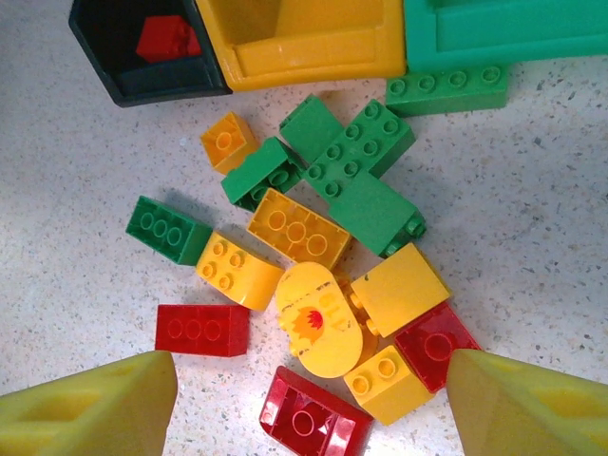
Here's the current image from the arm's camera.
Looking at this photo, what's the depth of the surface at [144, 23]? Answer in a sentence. I'd say 31.9cm.
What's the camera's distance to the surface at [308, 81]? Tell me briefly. Depth: 23.1cm.
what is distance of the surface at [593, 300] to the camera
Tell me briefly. 17.4cm, roughly.
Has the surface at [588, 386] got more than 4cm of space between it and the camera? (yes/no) Yes
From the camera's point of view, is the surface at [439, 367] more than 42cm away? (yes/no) No
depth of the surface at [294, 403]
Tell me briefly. Depth: 21.3cm.
